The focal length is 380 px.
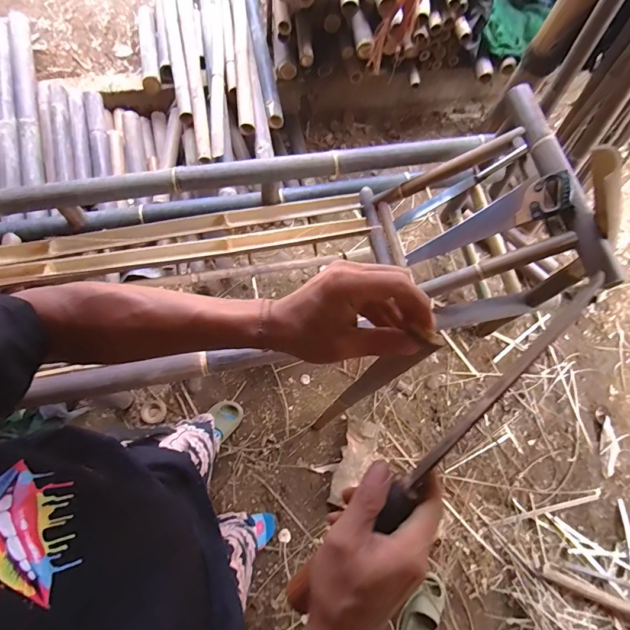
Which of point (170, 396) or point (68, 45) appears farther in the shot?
point (68, 45)

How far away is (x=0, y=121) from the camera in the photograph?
1315 mm

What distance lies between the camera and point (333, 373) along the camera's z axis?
1.410 meters

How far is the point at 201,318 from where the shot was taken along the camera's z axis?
0.311m

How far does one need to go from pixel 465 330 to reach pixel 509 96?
813 millimetres

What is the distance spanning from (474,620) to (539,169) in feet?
4.529

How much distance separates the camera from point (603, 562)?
4.124ft

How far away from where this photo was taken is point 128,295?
330mm

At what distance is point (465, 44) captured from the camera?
1495 mm

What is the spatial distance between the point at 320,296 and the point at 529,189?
101.6cm

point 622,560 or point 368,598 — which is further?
point 622,560

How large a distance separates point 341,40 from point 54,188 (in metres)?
1.216

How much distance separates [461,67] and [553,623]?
82.59 inches

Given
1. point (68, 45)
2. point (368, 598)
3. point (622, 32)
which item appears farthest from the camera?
point (68, 45)

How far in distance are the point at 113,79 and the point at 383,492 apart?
6.211 ft

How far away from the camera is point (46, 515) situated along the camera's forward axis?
0.926ft

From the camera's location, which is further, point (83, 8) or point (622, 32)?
point (83, 8)

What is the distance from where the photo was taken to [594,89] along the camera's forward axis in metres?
1.324

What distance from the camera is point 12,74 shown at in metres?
1.364

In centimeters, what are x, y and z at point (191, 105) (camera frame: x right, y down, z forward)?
(-43.3, -73.3, 133.2)

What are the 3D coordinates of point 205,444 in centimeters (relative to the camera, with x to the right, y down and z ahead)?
(-21.9, 26.1, 76.4)

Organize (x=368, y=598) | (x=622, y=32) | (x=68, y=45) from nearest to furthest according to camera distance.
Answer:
1. (x=368, y=598)
2. (x=622, y=32)
3. (x=68, y=45)

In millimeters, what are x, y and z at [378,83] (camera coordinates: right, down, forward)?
(280, -1028, 1690)
